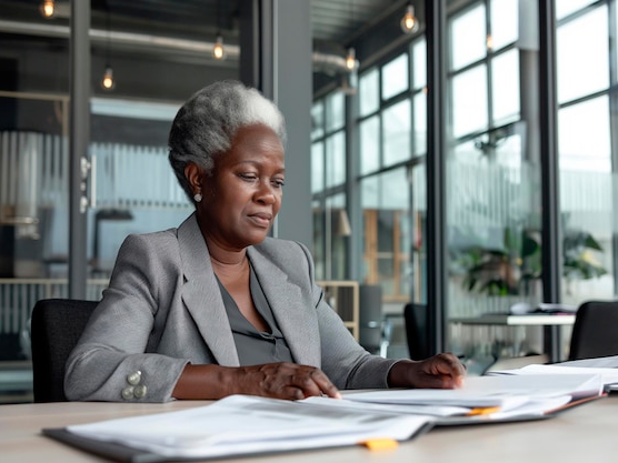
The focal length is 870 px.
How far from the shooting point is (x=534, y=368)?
1.54m

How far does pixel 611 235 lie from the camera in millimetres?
4809

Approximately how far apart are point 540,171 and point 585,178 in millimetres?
349

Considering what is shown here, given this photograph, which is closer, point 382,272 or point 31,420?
point 31,420

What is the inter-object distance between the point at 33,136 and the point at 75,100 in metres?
0.51

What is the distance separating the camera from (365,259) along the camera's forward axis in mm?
6460

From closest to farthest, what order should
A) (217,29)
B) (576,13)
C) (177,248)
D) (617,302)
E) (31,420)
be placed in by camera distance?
(31,420) → (177,248) → (617,302) → (576,13) → (217,29)

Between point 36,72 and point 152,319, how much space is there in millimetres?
4227

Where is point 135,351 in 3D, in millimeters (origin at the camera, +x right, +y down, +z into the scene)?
(-334, 230, 1673)

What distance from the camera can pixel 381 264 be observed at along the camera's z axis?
6389 millimetres

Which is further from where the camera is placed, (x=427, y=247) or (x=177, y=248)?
(x=427, y=247)

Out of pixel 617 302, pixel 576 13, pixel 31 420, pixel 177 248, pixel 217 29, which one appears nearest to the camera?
pixel 31 420

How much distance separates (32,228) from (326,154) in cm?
228

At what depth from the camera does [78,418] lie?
111cm

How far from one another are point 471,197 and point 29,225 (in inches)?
114

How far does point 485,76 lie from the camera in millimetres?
5745

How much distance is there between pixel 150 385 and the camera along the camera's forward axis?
1418 mm

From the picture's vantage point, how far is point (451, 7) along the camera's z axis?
596 cm

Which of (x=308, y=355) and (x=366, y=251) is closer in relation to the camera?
(x=308, y=355)

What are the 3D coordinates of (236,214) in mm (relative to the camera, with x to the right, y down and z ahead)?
(-170, -39, 2033)

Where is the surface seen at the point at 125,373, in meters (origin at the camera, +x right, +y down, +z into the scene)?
(-0.31, 0.24, 1.46)

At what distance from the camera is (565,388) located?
3.65 ft

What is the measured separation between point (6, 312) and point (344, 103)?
2.91 m
